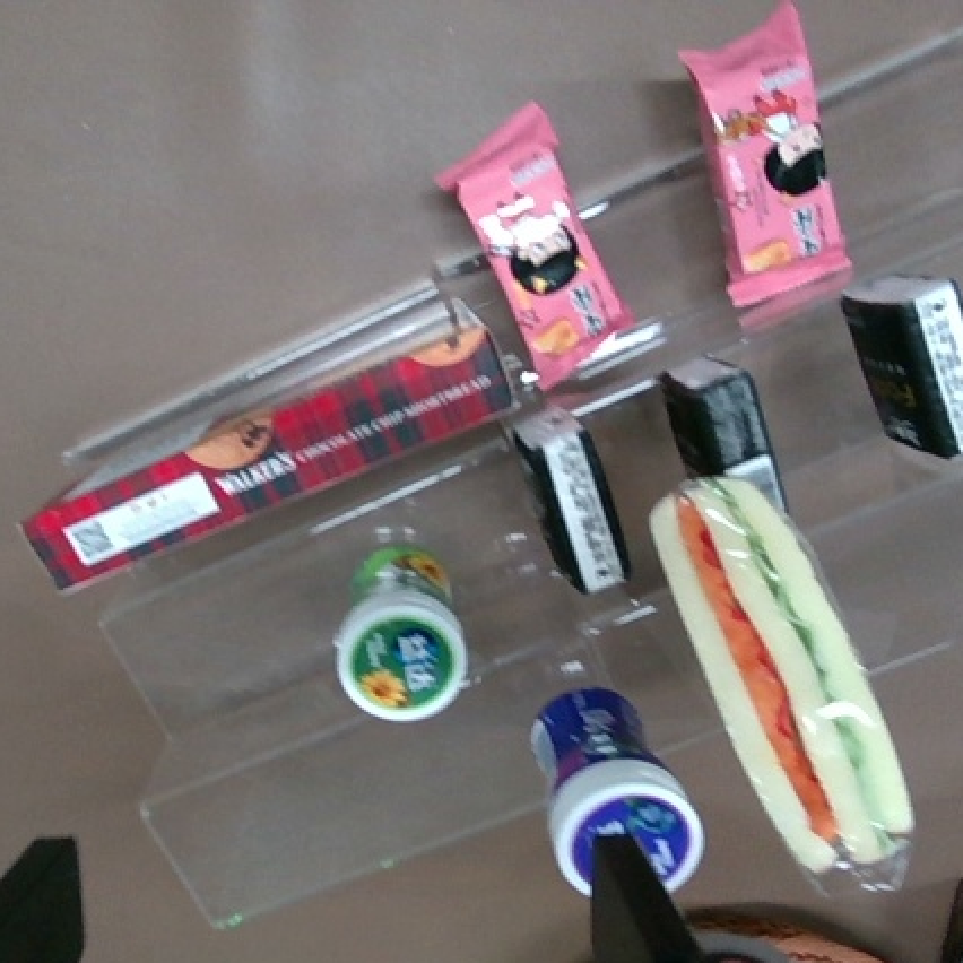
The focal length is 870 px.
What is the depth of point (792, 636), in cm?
32.2
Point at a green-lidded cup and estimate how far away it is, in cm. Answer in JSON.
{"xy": [405, 640], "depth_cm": 36.5}
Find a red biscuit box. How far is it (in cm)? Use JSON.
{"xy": [267, 460], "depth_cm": 40.2}
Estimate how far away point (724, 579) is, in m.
0.337
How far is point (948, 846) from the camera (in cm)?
59.9
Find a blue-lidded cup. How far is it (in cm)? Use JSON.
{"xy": [620, 792], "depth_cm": 31.7}
